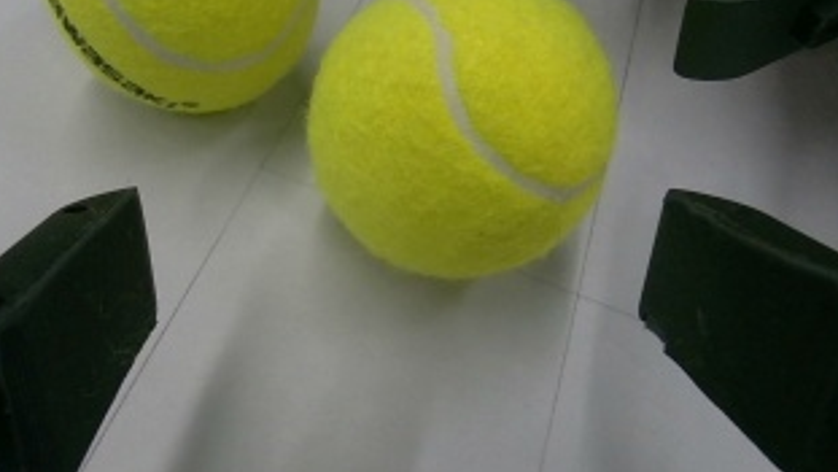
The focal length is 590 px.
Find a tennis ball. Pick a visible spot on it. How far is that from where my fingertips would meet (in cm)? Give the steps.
Where the fingertips would meet: pixel (386, 244), depth ≈ 10.8 cm
Tennis ball: pixel (462, 103), depth ≈ 10.3 cm
Forward = object depth - fingertip depth = 10.3 - 10.8 = -0.5 cm
Right of the fingertips ≈ 1.3 cm
Down from the fingertips ≈ -2.5 cm
Total distance = √(forward² + right² + down²) = √((-0.5)² + 1.3² + (-2.5)²) = 2.9 cm
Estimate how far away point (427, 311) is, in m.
0.148
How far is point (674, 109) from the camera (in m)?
0.197
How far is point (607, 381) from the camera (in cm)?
14.6
